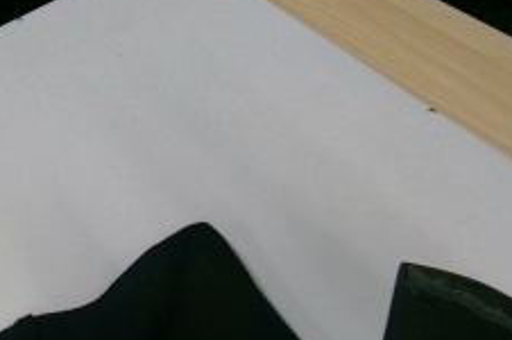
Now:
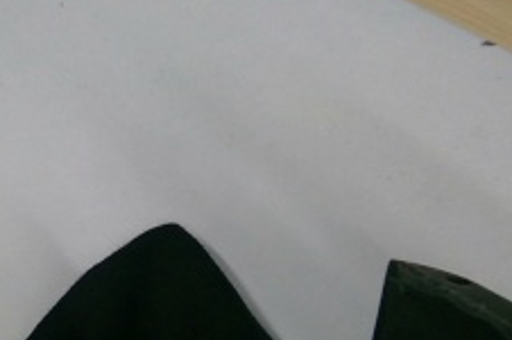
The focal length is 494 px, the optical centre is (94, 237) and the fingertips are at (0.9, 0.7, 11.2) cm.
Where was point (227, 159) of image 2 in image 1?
[244, 181]
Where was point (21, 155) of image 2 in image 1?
[88, 169]
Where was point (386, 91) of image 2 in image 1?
[358, 140]
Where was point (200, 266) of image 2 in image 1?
[226, 261]
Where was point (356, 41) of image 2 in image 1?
[340, 101]
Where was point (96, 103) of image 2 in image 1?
[145, 133]
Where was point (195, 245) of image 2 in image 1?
[222, 242]
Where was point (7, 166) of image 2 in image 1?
[77, 176]
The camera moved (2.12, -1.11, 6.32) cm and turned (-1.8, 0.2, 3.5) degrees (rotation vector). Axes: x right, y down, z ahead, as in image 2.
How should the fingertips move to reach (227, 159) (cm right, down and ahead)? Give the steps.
Same point in image 1: (244, 181)
Lens distortion: small, but there's too little parallax to triangulate reliably
Depth by eye ≈ 16.0 cm
Right of the camera = (x - centre x) × depth / focal length = (227 - 94) × 16.0 / 494 = 4.3 cm
Down from the camera = (y - centre y) × depth / focal length = (159 - 237) × 16.0 / 494 = -2.5 cm
Offset = (right, down, depth) - fingertips = (4.3, -2.5, 16.0) - (0.9, 0.7, 11.2) = (3.4, -3.2, 4.8) cm
Would the fingertips close on that exact spot? no
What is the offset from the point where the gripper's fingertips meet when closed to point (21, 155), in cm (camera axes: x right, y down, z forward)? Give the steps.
Same point in image 1: (88, 169)
Lens distortion: small
Corrected for the turn = (88, 169) rotated by (1.8, -0.2, -3.5) degrees = (82, 154)
Shift in x = 82 - 21 = 61 px
Pixels from centre = 82 - 94 = -12 px
Depth = (focal length × move right - pixels from centre × move ahead) / shift = (494 × 2.12 - (-12) × 6.32) / 61 = (1047.28 - (-75.84)) / 61 = 1123.12 / 61 = 18.4 cm
Right of the camera = (x - centre x) × depth / focal length = (21 - 94) × 18.4 / 494 = -2.7 cm
Down from the camera = (y - centre y) × depth / focal length = (155 - 237) × 18.4 / 494 = -3.1 cm
Offset = (right, down, depth) - fingertips = (-2.7, -3.1, 18.4) - (0.9, 0.7, 11.2) = (-3.6, -3.8, 7.2) cm
Would the fingertips close on that exact spot? no
